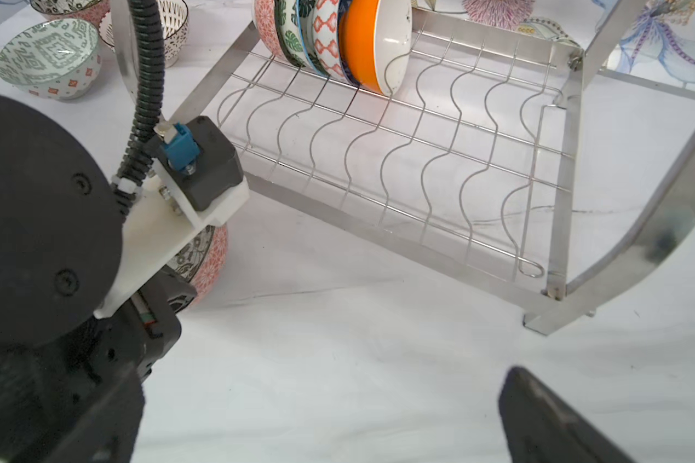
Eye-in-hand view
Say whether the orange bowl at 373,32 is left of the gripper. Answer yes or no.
no
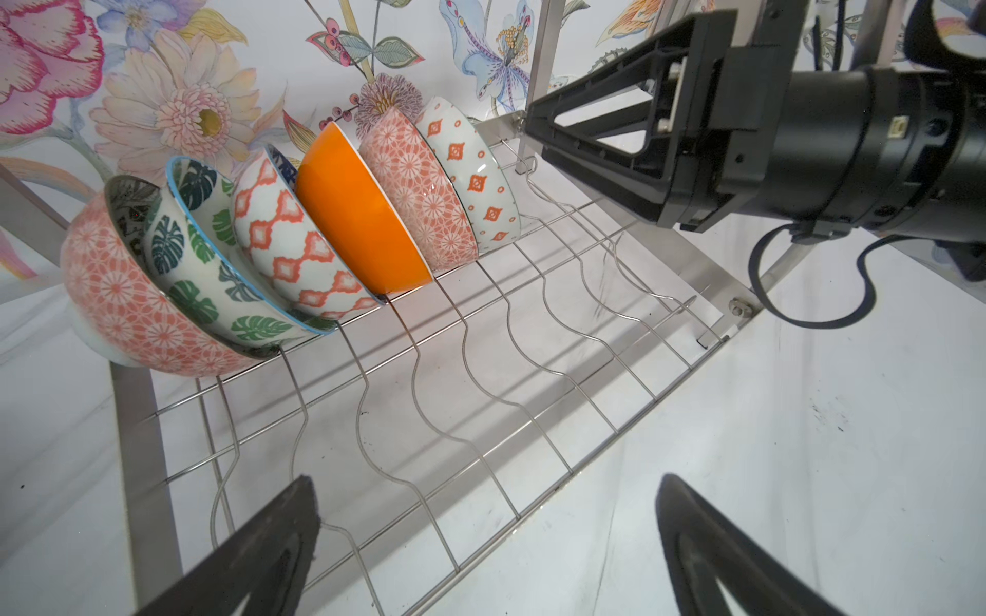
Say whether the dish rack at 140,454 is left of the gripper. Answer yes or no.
yes
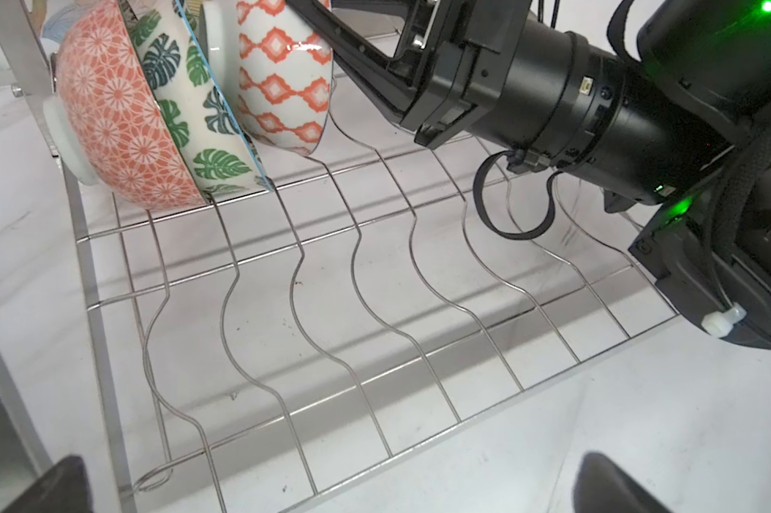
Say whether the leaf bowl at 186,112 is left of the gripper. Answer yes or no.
yes
